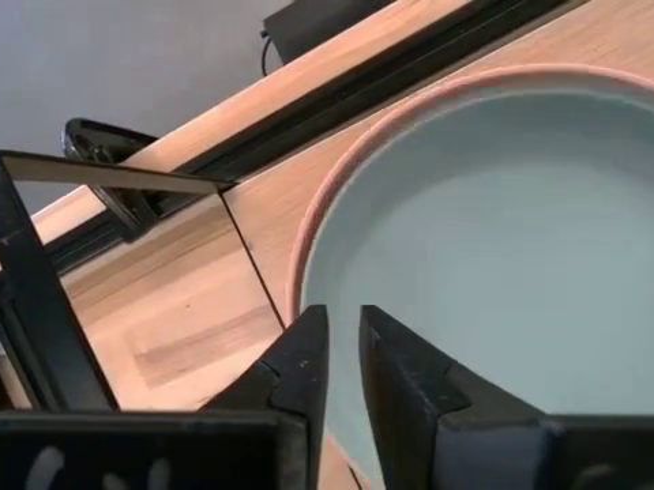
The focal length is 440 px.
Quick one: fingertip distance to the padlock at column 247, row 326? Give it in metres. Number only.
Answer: Not in the image.
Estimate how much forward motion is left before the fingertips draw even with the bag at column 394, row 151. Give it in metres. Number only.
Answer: Bag not visible.
